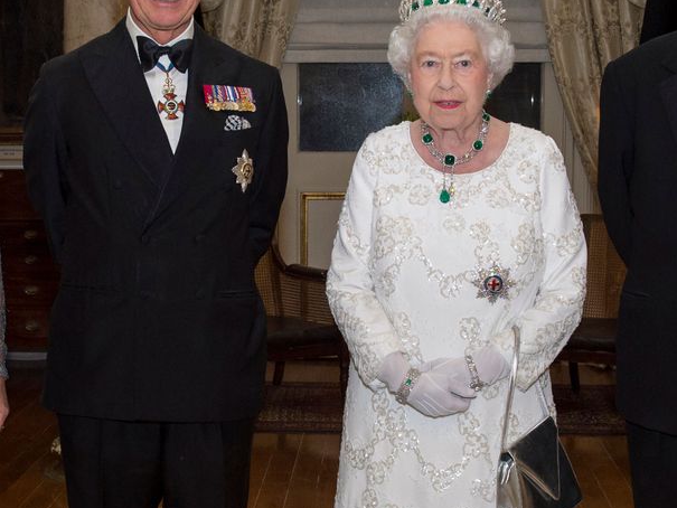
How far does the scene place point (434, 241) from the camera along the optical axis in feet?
8.49

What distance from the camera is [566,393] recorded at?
668cm

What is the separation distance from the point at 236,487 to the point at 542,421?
2.28ft

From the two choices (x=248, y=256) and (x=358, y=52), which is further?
(x=358, y=52)

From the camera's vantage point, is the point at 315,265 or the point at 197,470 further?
the point at 315,265

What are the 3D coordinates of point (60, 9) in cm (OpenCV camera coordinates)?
(-175, -154, 739)

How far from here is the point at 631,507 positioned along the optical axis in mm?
4613

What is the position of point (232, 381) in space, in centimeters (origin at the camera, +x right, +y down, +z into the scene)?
(-24, 28, 264)

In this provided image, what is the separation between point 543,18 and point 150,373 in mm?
5430

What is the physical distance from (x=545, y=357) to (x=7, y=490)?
291 cm

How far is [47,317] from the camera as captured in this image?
6.93 m

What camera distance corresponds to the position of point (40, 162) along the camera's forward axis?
2650 mm

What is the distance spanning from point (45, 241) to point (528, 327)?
475cm

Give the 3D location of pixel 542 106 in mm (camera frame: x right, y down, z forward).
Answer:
(1338, -967, 7790)

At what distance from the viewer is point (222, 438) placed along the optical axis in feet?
8.69

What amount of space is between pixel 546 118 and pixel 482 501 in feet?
18.1

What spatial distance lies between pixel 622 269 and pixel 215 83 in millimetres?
4308

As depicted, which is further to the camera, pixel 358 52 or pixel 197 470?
pixel 358 52

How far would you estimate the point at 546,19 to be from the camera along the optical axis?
7366mm

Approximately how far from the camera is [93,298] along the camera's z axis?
2612 mm

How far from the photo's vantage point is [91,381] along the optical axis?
261 centimetres
